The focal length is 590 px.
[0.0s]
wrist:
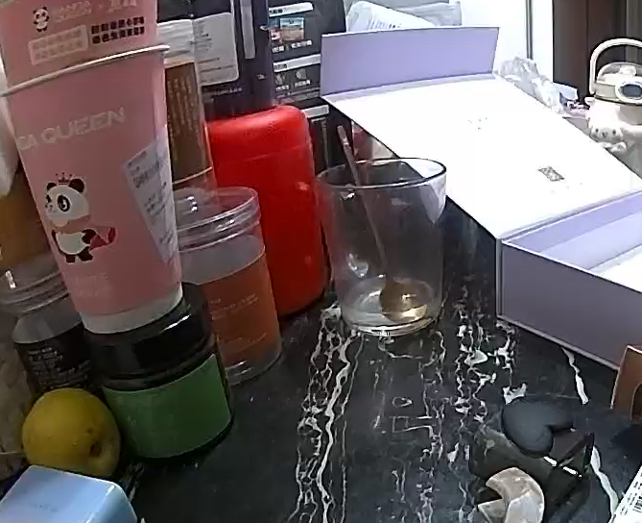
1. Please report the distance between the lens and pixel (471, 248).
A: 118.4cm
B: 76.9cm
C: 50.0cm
C: 50.0cm
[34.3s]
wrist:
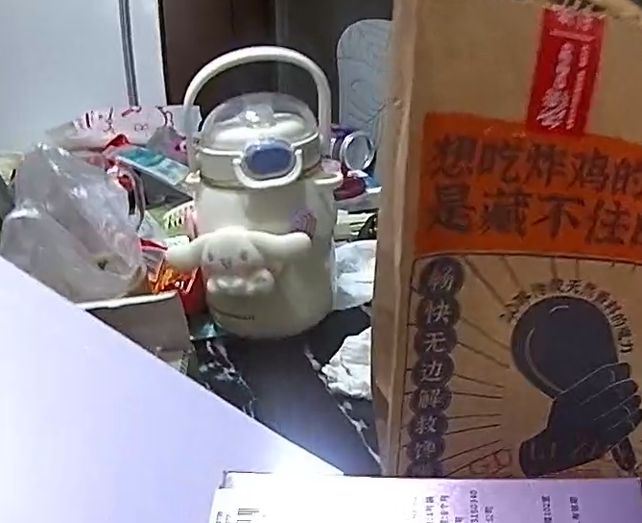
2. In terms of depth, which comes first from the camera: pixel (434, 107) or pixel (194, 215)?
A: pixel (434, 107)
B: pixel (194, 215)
A: pixel (434, 107)
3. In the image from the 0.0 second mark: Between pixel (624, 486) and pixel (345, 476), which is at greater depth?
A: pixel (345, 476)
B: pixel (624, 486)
A: pixel (345, 476)
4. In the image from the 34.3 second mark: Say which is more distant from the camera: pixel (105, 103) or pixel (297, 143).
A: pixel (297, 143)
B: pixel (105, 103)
B: pixel (105, 103)
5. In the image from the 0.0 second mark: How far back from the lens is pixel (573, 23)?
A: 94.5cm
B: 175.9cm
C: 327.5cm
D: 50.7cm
C: 327.5cm
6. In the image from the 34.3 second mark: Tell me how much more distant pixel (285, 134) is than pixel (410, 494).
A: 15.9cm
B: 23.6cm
B: 23.6cm
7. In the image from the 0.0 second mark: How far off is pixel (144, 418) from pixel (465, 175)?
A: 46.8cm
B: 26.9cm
B: 26.9cm
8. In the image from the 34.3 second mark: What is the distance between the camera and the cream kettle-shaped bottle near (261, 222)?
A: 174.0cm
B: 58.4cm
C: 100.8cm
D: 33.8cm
D: 33.8cm
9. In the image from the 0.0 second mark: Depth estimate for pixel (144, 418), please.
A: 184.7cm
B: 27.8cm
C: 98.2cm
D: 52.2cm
B: 27.8cm
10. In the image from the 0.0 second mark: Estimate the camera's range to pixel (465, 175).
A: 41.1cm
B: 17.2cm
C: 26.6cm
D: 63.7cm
A: 41.1cm
